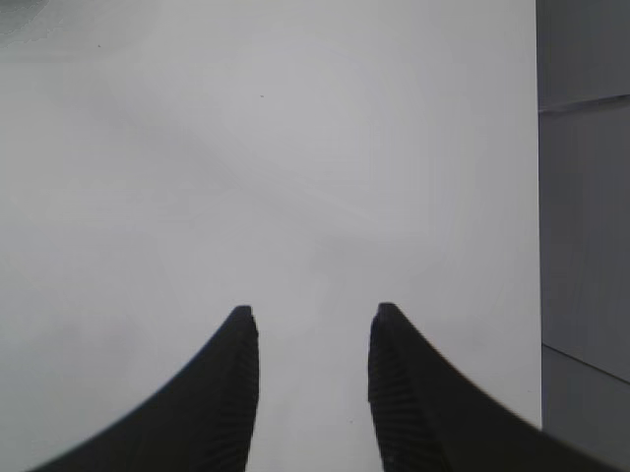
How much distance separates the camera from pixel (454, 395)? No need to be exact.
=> approximately 8 centimetres
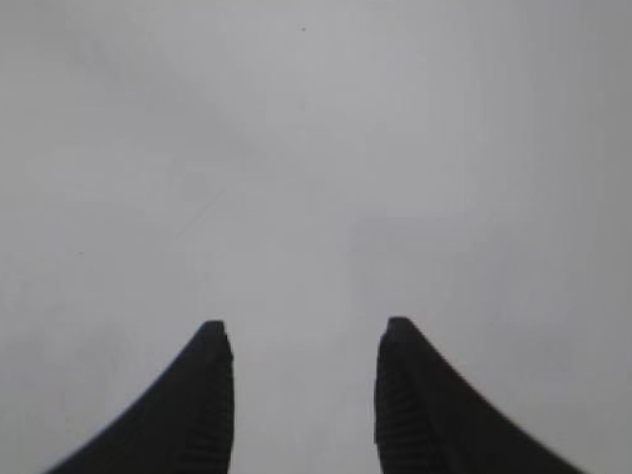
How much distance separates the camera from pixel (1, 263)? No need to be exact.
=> approximately 29 centimetres
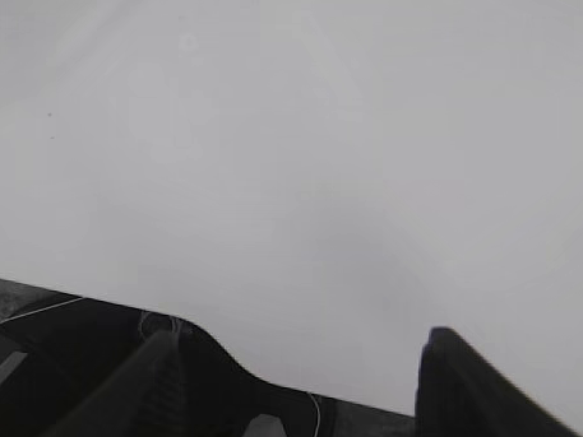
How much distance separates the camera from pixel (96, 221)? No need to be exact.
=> approximately 36 centimetres
